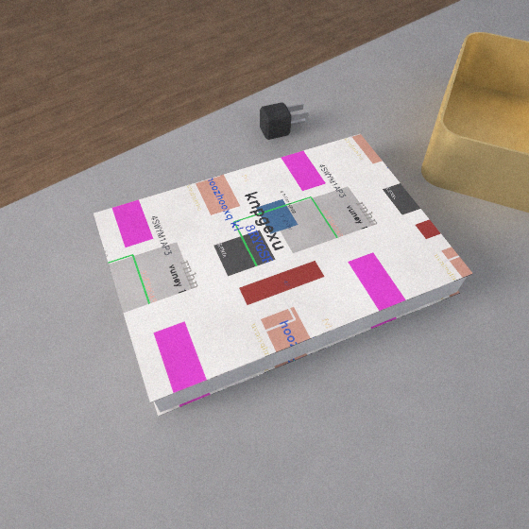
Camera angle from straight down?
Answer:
34°
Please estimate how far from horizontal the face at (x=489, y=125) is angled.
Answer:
0°
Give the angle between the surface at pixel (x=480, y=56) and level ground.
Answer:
90°
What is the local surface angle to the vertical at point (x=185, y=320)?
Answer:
90°
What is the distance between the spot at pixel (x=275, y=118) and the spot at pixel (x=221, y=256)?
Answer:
0.163 m
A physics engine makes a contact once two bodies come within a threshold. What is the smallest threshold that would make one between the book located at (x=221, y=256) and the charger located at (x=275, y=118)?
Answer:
0.048 m
